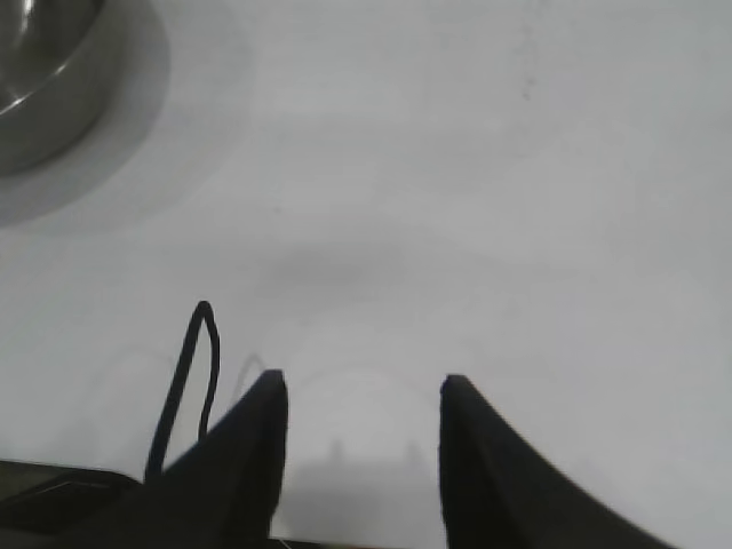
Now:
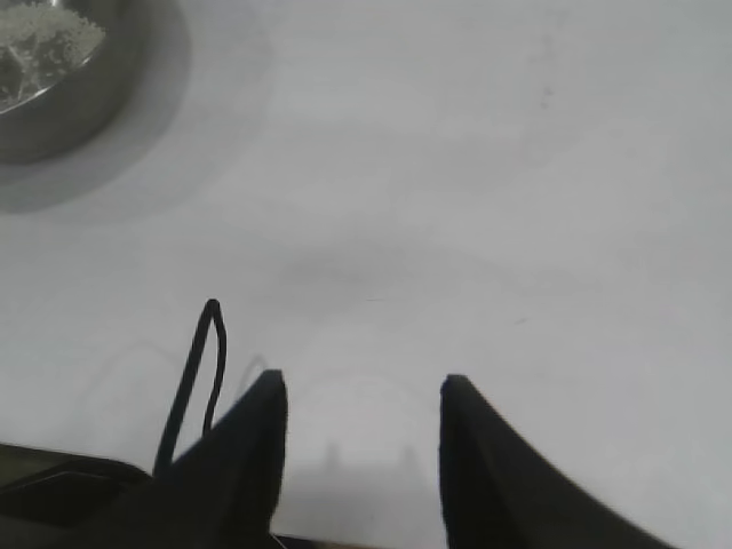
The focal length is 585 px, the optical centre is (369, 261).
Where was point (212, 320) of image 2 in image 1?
[203, 322]
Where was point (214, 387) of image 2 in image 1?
[209, 389]
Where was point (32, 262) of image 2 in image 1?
[17, 273]
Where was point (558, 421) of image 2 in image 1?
[559, 406]
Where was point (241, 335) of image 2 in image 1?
[234, 337]
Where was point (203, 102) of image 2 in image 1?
[184, 103]
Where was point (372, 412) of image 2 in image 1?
[370, 407]
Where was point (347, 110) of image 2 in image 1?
[330, 104]
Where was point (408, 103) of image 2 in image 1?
[392, 95]
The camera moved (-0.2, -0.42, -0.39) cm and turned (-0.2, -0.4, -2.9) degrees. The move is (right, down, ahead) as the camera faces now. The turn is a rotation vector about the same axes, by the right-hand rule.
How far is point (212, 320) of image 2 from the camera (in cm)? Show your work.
Same point in image 1: (203, 322)
Lens distortion: small
With the camera's turn undone = (203, 322) rotated by (0.2, 0.4, 2.9) degrees = (205, 311)
Parallax in y = 311 - 320 = -9 px, too small to triangulate
Depth by eye ≈ 27.6 cm
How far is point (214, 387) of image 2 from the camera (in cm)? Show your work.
Same point in image 1: (209, 389)
Lens distortion: small
With the camera's turn undone = (209, 389) rotated by (0.2, 0.4, 2.9) degrees = (207, 378)
Parallax in y = 378 - 387 = -9 px, too small to triangulate
Depth by eye ≈ 26.5 cm
